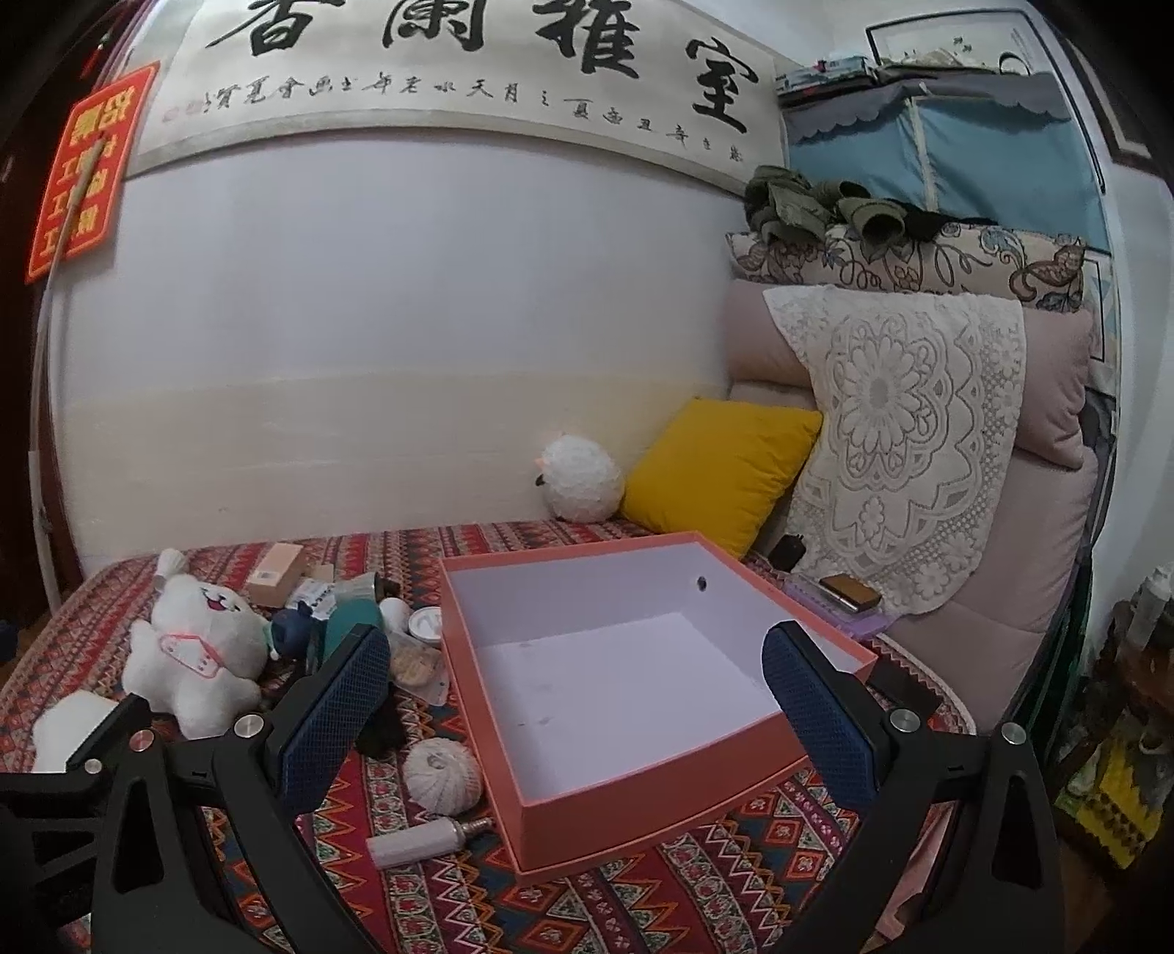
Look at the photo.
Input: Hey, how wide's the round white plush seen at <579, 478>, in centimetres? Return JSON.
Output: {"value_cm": 18.2}
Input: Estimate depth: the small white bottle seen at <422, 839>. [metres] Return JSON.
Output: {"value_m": 0.258}
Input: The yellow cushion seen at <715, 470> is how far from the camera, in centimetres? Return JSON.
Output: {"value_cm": 87.4}
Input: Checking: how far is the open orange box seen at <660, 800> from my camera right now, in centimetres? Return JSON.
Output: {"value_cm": 26.2}
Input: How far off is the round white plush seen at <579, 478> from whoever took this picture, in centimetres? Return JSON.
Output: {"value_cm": 93.2}
